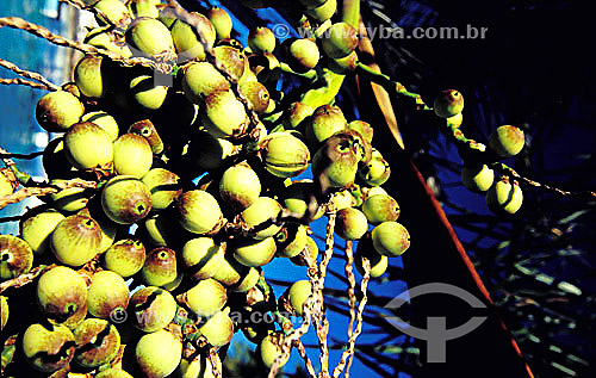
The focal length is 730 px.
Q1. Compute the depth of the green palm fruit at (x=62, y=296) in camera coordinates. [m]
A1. It's about 0.35 m away.

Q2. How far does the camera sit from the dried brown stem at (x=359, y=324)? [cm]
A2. 38 cm, roughly.

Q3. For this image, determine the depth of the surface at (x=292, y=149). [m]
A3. The depth is 0.39 m.

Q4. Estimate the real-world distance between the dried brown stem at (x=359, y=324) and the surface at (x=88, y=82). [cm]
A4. About 19 cm.

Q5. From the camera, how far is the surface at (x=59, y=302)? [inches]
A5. The surface at (x=59, y=302) sits about 14 in away.

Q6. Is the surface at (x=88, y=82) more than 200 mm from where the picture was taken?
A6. Yes

